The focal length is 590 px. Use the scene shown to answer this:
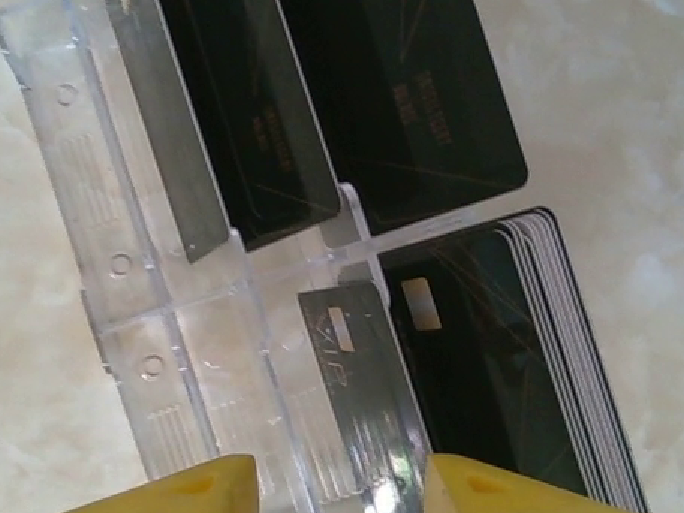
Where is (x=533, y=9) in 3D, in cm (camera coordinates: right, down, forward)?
(7.3, -9.4, 22.5)

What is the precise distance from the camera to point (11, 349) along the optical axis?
7.79 inches

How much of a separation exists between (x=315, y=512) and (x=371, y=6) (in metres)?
0.166

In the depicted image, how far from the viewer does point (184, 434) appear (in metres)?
0.203

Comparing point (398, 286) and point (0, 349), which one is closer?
point (398, 286)

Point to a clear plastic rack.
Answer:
(144,269)

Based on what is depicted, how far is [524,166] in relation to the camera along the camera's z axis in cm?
10.6

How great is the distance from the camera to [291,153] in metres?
0.129

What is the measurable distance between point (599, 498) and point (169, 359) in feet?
0.482

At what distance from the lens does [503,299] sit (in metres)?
0.103

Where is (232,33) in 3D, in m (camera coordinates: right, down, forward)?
(-0.025, -0.051, 0.136)

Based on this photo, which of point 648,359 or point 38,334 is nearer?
point 38,334

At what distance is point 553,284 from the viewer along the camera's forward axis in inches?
3.90

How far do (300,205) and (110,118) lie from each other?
10.8 cm

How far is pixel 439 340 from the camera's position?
12.0 centimetres

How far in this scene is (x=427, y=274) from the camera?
0.118 m

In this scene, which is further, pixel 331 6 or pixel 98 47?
pixel 98 47

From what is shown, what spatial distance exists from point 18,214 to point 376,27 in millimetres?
145
